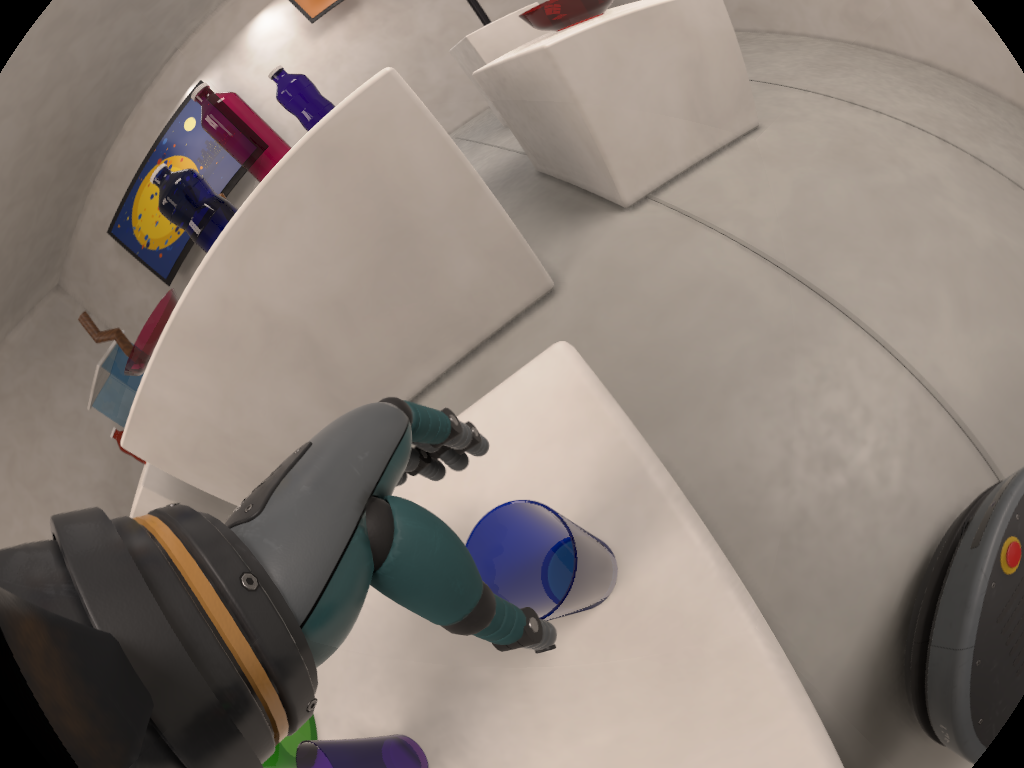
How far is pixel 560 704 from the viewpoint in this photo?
183 mm

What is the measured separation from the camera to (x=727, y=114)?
2.987 ft

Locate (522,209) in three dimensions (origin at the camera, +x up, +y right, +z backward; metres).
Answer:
(0.772, 0.046, -1.471)

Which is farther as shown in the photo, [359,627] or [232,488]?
[232,488]

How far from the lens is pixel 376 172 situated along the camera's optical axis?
67.6 centimetres

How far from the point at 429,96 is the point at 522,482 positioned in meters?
4.671

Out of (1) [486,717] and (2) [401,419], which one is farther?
(1) [486,717]

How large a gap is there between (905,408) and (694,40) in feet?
4.032

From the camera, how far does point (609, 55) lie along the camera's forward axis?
70.8 cm

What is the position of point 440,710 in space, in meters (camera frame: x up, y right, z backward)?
(-0.280, -0.061, -0.216)

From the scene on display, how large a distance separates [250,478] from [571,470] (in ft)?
4.502

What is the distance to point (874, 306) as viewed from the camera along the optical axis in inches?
19.74

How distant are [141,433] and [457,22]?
4825mm

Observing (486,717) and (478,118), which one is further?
(478,118)

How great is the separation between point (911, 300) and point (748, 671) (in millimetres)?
903

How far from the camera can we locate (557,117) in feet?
3.172

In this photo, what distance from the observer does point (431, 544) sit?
9.1cm

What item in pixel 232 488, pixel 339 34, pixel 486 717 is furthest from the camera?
pixel 339 34

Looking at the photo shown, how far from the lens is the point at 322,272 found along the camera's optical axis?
0.780 meters

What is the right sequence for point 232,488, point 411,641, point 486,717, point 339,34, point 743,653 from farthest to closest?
point 339,34 > point 232,488 > point 411,641 > point 486,717 > point 743,653

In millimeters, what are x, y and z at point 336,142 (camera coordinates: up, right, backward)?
(523, -380, -595)

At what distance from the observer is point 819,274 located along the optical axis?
61.6 cm

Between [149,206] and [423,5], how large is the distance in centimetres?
392.7
